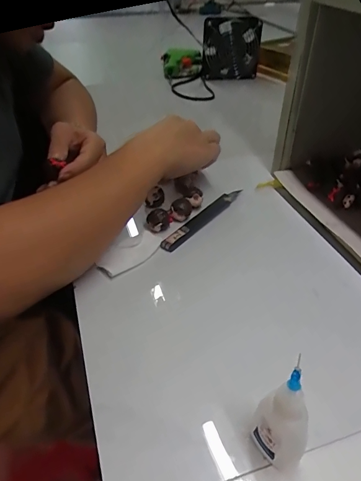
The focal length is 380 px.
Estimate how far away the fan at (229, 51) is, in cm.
82.0
